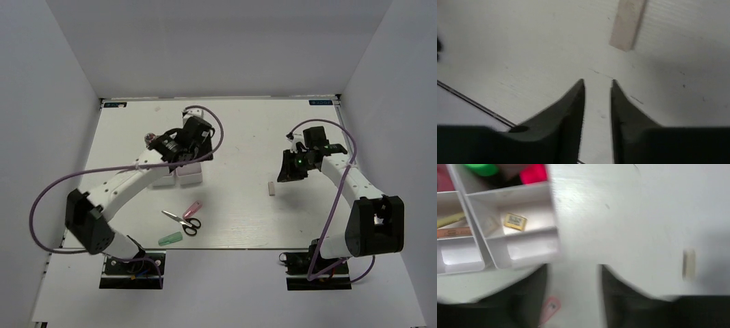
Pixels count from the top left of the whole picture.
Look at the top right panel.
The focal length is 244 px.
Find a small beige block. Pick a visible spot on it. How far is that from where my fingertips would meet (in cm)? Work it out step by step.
Where the fingertips would meet: pixel (597, 84), depth ≈ 14.9 cm
Small beige block: pixel (629, 18), depth ≈ 20.6 cm
Forward = object depth - fingertip depth = 20.6 - 14.9 = 5.7 cm
Right of the fingertips ≈ 2.4 cm
Down from the fingertips ≈ -4.9 cm
Distance = sqrt(forward^2 + right^2 + down^2) = sqrt(5.7^2 + 2.4^2 + (-4.9)^2) = 7.9 cm
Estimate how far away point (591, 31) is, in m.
0.239
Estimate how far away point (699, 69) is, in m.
0.209
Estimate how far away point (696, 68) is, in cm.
21.0
